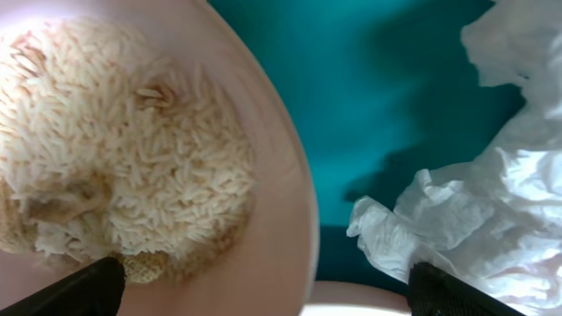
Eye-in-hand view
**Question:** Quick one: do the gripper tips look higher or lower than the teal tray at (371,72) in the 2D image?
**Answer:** lower

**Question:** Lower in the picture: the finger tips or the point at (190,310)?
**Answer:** the point at (190,310)

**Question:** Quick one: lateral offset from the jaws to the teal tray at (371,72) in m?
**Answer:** right 0.033

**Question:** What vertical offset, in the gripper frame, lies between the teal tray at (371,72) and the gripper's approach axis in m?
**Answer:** up 0.058

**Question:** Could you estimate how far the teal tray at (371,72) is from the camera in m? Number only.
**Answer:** 0.091

